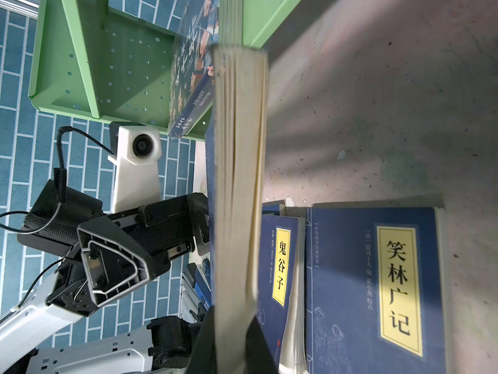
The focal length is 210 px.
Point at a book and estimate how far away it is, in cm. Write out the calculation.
Position in the image: (377, 305)
Edges: (306, 291), (446, 290)
Size in the image = sqrt((446 - 306)^2 + (291 - 290)^2) = 140 px
True size: about 13.5 cm
Distance = focal length * true size / size in the image = 210 * 13.5 / 140 = 20.2 cm
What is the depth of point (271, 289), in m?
0.309
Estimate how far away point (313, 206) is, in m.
0.282
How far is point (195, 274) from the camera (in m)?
0.528
